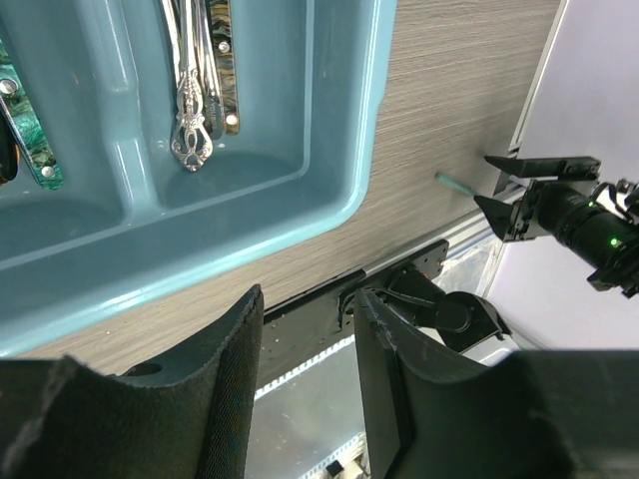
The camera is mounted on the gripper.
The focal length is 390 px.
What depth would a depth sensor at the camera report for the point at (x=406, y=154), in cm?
42.2

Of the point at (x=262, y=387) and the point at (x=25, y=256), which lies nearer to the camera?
point at (x=25, y=256)

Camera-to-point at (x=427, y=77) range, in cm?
37.8

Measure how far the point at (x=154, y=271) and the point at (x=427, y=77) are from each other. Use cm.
31.3

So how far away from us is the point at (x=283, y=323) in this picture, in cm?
44.6

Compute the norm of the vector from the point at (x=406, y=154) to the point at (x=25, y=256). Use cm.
34.7

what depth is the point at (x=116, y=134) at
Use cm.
18.7

